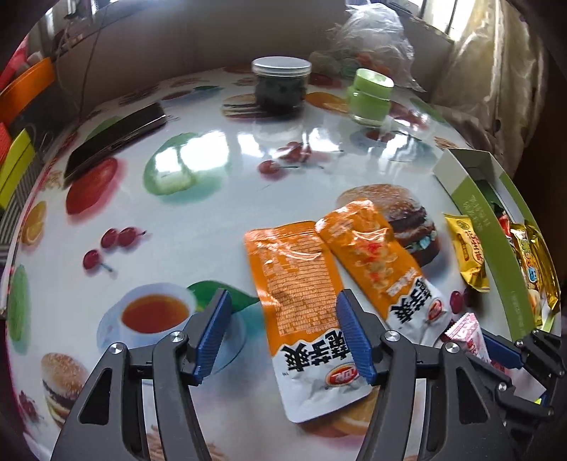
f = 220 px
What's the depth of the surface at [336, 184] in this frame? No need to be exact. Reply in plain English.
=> Somewhere near 7 in.
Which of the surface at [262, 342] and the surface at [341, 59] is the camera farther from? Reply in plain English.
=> The surface at [341, 59], by depth.
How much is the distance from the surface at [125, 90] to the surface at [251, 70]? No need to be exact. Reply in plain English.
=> I'd say 11 in.
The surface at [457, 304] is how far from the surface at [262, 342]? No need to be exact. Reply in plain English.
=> They're about 6 in apart.
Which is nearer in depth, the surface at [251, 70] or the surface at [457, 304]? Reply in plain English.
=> Pretty sure it's the surface at [457, 304].
